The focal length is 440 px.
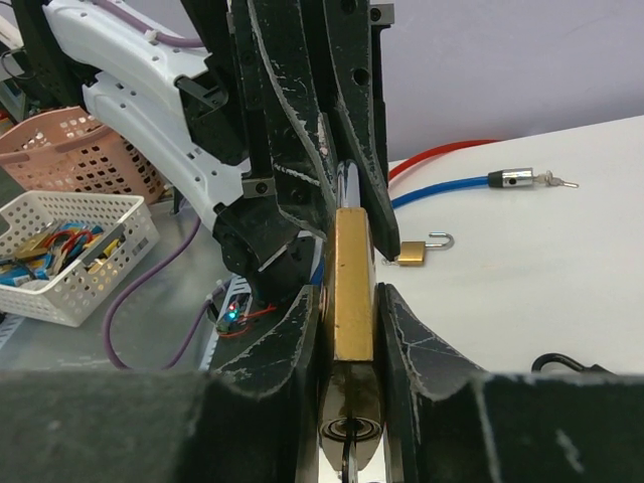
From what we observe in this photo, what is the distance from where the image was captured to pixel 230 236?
458 mm

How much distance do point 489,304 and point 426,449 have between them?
0.444m

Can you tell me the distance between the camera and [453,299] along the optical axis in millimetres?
480

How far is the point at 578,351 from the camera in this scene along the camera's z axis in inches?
15.27

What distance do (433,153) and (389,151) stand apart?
0.307ft

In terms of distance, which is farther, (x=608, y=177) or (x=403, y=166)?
(x=403, y=166)

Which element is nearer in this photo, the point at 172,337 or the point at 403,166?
the point at 172,337

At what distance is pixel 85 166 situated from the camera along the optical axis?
803mm

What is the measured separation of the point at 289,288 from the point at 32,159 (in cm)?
57.5

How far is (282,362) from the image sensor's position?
0.083 m

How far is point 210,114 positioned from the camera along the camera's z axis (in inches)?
12.82

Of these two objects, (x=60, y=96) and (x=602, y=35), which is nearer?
(x=60, y=96)

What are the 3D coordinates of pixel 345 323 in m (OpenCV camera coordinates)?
(0.006, 0.019, 0.100)

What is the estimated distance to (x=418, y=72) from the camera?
0.678 metres

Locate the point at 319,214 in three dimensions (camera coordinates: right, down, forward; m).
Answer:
(-0.001, -0.012, 0.200)

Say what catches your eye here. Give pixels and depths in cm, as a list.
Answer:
- keyway (349, 431): 10.6 cm

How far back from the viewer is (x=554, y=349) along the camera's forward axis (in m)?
0.396

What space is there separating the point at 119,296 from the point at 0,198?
3725 mm
